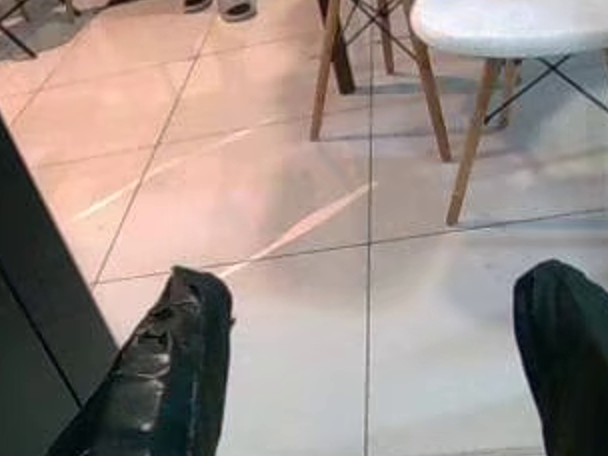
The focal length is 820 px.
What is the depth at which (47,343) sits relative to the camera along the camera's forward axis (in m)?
0.960

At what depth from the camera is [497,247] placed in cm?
137.7

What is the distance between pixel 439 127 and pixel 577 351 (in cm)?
155.2

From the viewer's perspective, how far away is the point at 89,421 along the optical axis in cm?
7.4

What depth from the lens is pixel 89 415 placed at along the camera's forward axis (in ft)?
0.245

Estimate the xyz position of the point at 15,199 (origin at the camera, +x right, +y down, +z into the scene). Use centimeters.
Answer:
(-33.8, -3.4, 94.8)

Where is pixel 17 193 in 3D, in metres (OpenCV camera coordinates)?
(-0.339, -0.042, 0.957)

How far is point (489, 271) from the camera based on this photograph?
1.332m

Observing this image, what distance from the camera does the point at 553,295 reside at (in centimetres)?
9.7

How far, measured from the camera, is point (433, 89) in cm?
158.5

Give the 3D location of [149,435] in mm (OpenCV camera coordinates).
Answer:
(-14, 18, 71)

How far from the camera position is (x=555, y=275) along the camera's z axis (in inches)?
3.93

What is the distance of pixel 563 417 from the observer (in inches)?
3.48
